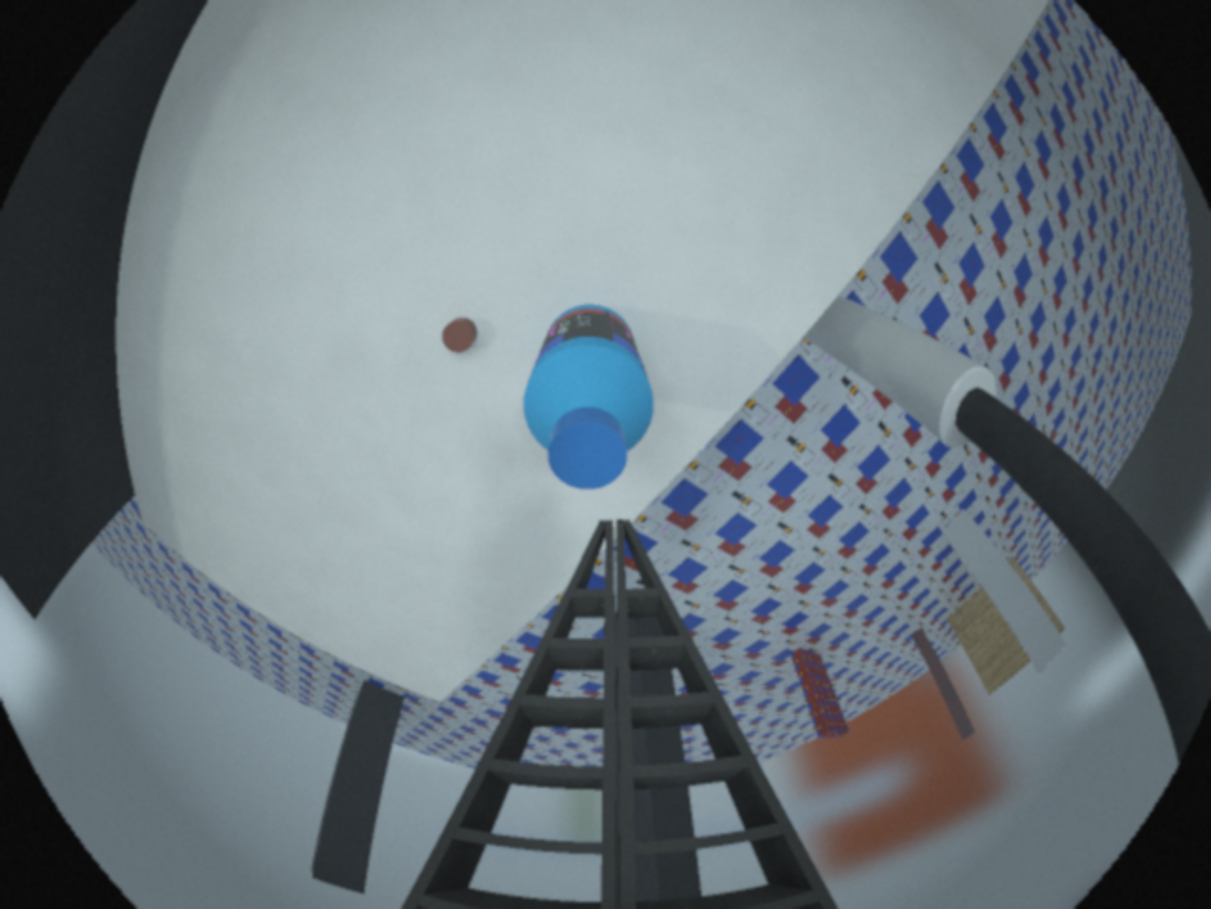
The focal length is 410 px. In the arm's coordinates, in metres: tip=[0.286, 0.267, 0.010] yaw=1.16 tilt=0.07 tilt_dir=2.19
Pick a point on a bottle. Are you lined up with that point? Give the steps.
Bottle: pixel (591, 394)
Where the gripper would land: (608, 442)
Offset right in the picture ≈ -0.007 m
Offset up in the picture ≈ 0.010 m
Picture right, in the arm's axes = (cos(yaw), sin(yaw)) = (cos(1.16), sin(1.16)) = (0.399, 0.917)
Picture up, in the arm's axes = (-sin(yaw), cos(yaw)) = (-0.917, 0.399)
Move = offset right × picture right + offset up × picture up = -0.007 × (0.399, 0.917) + 0.010 × (-0.917, 0.399) = (-0.012, -0.002) m
Target = tip + move = (0.286, 0.267) + (-0.012, -0.002) = (0.274, 0.265) m
Distance to move = √((-0.012)² + (-0.002)²) = 0.012 m
Lined up (within 0.02 m)? 0.012 < 0.02, so yes
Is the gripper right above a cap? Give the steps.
Cap: pixel (458, 334)
Where the gripper would land: (608, 442)
Offset right in the picture ≈ -0.094 m
Offset up in the picture ≈ 0.013 m
Picture right, in the arm's axes = (cos(yaw), sin(yaw)) = (cos(1.16), sin(1.16)) = (0.399, 0.917)
Picture up, in the arm's axes = (-sin(yaw), cos(yaw)) = (-0.917, 0.399)
Move = offset right × picture right + offset up × picture up = -0.094 × (0.399, 0.917) + 0.013 × (-0.917, 0.399) = (-0.049, -0.081) m
Target = tip + move = (0.286, 0.267) + (-0.049, -0.081) = (0.237, 0.186) m
Distance to move = √((-0.049)² + (-0.081)²) = 0.095 m
Lined up (within 0.02 m)? 0.095 ≥ 0.02, so no
